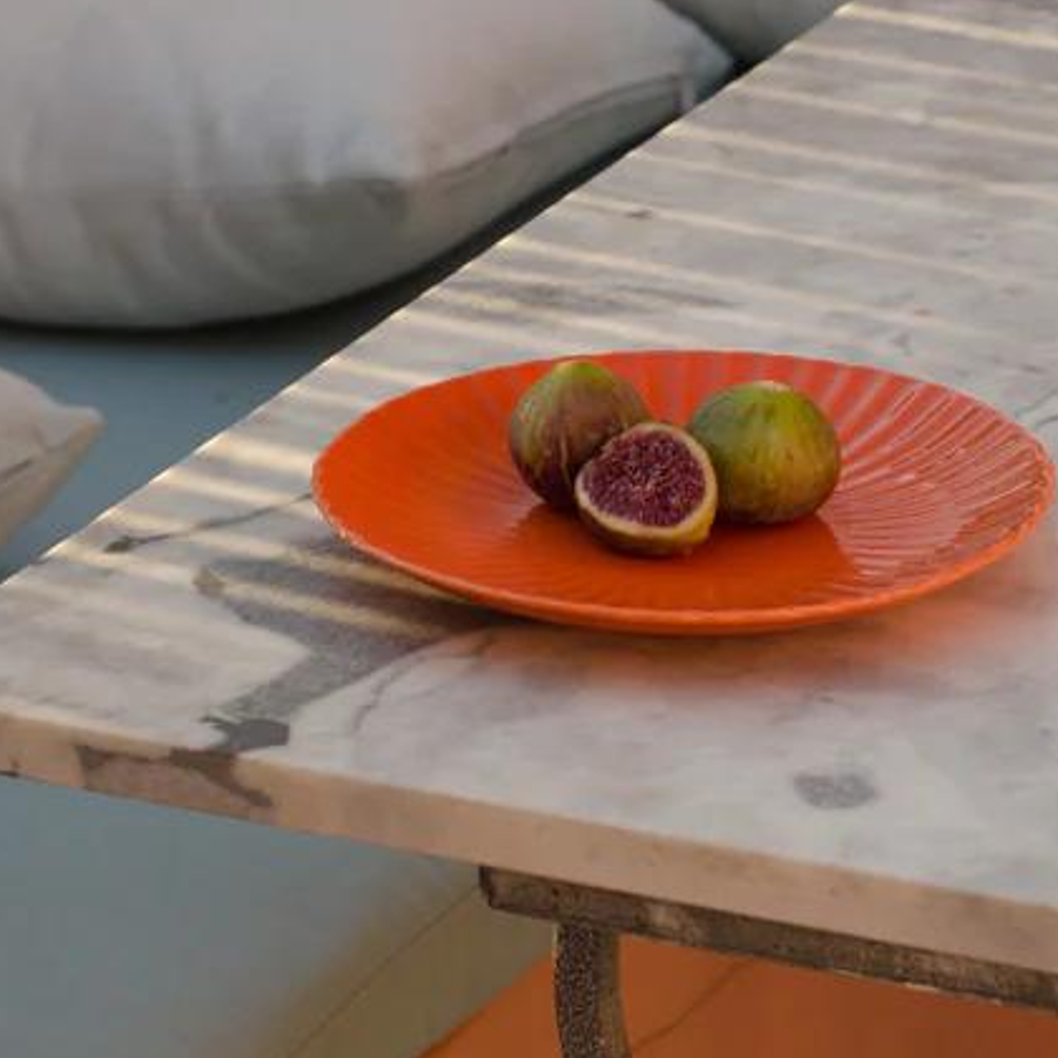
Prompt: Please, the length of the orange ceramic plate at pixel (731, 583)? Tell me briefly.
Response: 23cm end to end.

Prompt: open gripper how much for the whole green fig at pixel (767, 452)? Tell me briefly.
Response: 5cm

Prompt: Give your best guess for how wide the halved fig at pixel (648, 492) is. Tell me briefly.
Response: 4cm

